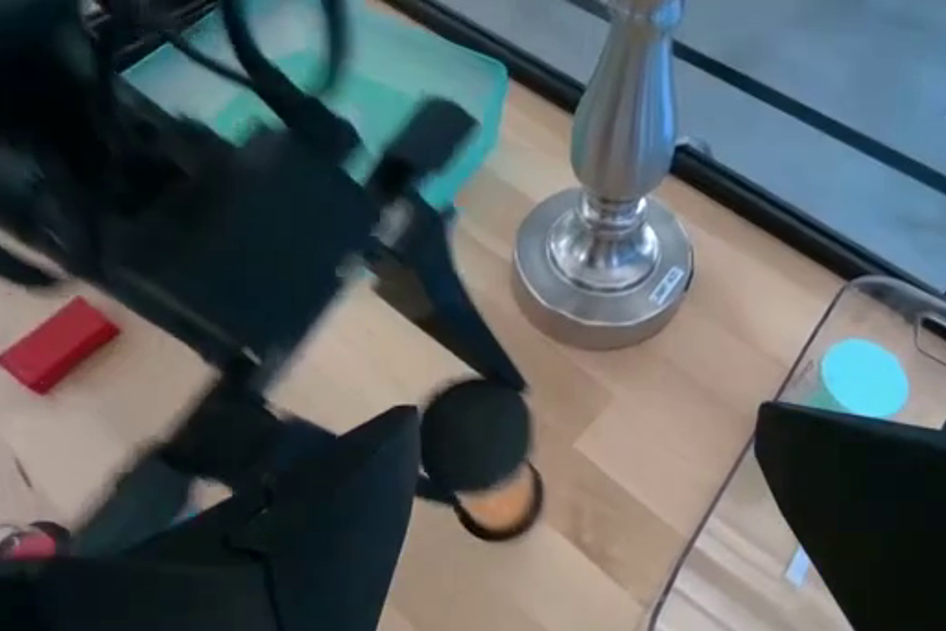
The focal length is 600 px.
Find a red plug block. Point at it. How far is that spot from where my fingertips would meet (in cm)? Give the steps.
Where the fingertips would meet: at (598, 432), depth ≈ 10.9 cm
Red plug block: at (76, 331), depth ≈ 40.3 cm
Forward = object depth - fingertip depth = 40.3 - 10.9 = 29.4 cm
Right of the fingertips ≈ -32.5 cm
Down from the fingertips ≈ -1.8 cm
Distance = √(forward² + right² + down²) = √(29.4² + (-32.5)² + (-1.8)²) = 43.9 cm
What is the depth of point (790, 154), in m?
1.683
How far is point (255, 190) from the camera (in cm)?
15.5
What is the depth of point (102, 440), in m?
0.382
